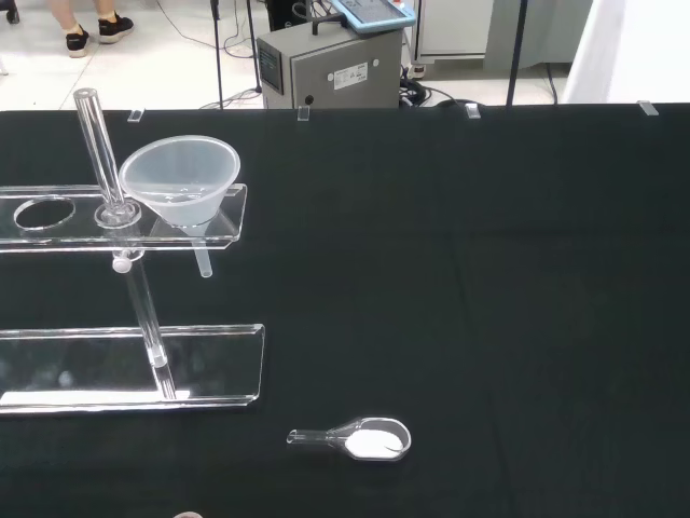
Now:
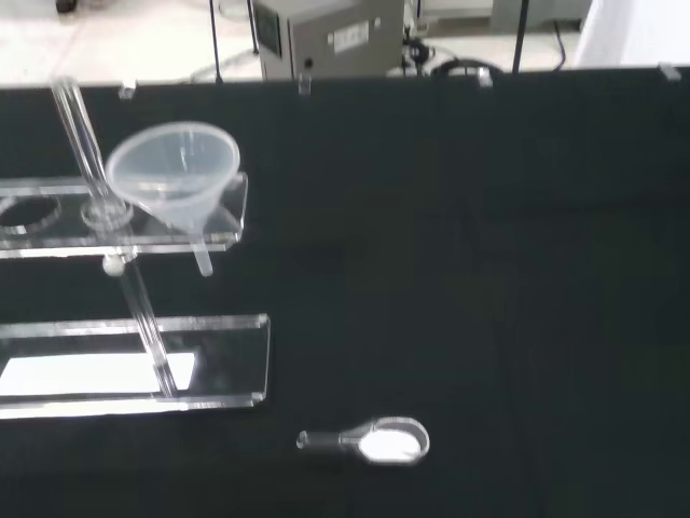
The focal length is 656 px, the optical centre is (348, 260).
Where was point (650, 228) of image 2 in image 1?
[626, 250]
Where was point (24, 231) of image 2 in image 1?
[41, 229]
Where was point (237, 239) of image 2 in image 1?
[236, 239]
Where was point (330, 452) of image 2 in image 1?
[318, 449]
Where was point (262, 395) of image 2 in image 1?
[255, 395]
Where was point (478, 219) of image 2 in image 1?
[464, 239]
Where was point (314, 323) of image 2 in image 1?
[306, 331]
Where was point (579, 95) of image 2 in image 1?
[563, 129]
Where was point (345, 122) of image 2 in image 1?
[341, 149]
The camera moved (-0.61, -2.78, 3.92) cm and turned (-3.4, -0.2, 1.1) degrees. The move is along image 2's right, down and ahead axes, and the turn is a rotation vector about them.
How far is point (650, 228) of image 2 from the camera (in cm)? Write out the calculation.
Same point in image 1: (626, 250)
Lens distortion: small
Corrected for the turn = (626, 250) rotated by (3.4, 0.2, -1.1) degrees = (629, 206)
Shift in y = 206 - 228 = -22 px
Pixels from centre = 206 - 260 = -54 px
Depth = (focal length · move down - pixels from centre · move ahead) / shift = (656 · (-2.78) - (-54) · 3.92) / (-22) = (-1823.68 - (-211.68)) / (-22) = -1612 / (-22) = 73.3 cm
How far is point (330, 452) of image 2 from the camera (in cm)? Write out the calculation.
Same point in image 1: (318, 449)
Lens distortion: small
Corrected for the turn = (318, 449) rotated by (3.4, 0.2, -1.1) degrees = (324, 408)
Shift in y = 408 - 452 = -44 px
Pixels from centre = 408 - 260 = 148 px
Depth = (focal length · move down - pixels from centre · move ahead) / shift = (656 · (-2.78) - 148 · 3.92) / (-44) = (-1823.68 - 580.16) / (-44) = -2403.84 / (-44) = 54.6 cm
